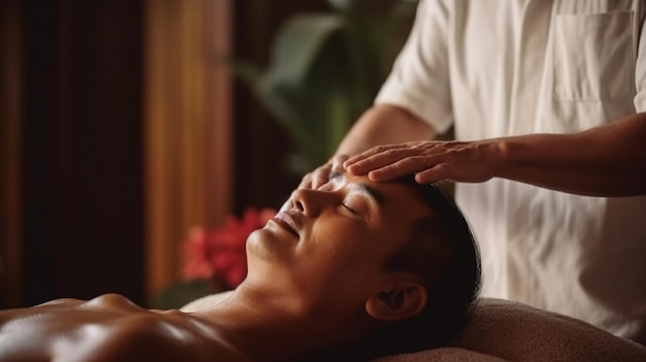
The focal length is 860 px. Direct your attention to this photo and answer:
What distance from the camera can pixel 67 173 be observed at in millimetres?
3170

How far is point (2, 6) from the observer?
304cm

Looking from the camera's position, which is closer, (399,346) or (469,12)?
(399,346)

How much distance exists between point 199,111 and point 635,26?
2092mm

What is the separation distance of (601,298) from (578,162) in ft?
1.03

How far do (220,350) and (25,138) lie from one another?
219 cm

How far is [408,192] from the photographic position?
135cm

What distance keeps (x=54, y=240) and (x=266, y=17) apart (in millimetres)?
1159

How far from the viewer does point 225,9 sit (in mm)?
3252

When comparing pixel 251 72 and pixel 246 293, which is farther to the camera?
pixel 251 72

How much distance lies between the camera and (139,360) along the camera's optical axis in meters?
1.05

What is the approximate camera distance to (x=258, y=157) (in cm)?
335

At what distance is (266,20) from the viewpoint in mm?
3275

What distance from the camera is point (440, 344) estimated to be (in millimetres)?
1316

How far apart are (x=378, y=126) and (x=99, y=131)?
5.62ft

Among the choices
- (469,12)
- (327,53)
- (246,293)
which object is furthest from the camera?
(327,53)

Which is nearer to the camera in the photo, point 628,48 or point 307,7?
point 628,48

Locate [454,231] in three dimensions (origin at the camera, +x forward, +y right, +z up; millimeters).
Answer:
(1347, 207, -79)

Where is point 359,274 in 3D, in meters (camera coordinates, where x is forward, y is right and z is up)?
(1.29, 0.06, -0.14)

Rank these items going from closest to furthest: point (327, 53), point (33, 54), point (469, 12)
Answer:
point (469, 12) < point (327, 53) < point (33, 54)

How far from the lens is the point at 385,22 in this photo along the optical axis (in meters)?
2.71

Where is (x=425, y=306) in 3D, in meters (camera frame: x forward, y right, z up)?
(1.31, 0.16, -0.19)

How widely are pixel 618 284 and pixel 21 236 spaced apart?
2272 mm
